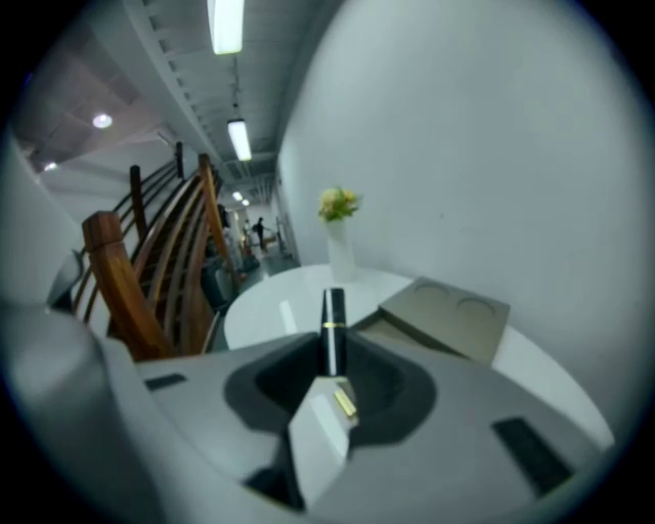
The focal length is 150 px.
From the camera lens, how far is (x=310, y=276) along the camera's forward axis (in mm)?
671

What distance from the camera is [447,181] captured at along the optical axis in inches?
12.33

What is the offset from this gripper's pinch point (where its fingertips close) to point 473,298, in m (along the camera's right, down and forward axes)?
(0.322, 0.038, 0.160)

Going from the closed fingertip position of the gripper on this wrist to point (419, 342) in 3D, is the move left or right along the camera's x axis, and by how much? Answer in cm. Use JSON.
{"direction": "right", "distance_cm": 17.5}

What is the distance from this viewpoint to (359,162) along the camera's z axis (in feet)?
2.006

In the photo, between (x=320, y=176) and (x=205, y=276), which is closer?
(x=320, y=176)

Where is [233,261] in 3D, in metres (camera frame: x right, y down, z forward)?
(-1.998, 0.073, 2.800)

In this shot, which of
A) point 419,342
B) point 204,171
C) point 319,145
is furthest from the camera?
point 204,171

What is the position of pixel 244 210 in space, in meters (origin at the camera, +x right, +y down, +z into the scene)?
(-2.818, -1.521, 4.391)

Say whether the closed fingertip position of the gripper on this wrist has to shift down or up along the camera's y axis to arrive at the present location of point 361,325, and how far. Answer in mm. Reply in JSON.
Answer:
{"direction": "down", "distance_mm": 95}

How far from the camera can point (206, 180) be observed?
6.145 feet

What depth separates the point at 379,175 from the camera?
21.06 inches

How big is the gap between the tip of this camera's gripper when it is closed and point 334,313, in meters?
0.016

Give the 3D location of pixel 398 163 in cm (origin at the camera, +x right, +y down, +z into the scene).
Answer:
(21.7, -31.1, 43.5)

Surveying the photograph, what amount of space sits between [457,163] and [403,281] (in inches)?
14.97

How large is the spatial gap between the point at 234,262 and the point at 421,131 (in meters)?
3.417

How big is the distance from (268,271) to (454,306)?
3558 millimetres

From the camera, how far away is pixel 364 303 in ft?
1.384

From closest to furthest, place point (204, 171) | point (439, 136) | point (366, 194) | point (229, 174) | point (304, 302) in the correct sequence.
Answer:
1. point (439, 136)
2. point (304, 302)
3. point (366, 194)
4. point (204, 171)
5. point (229, 174)

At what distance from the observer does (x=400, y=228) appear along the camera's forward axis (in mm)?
517

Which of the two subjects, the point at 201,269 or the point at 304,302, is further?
the point at 201,269

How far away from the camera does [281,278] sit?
2.301 feet

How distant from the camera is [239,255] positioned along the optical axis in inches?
125.93

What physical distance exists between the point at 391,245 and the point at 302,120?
1.340 metres

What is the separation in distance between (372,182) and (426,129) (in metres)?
0.297

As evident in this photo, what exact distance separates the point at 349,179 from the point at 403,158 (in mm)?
353

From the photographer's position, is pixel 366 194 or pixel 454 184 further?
pixel 366 194
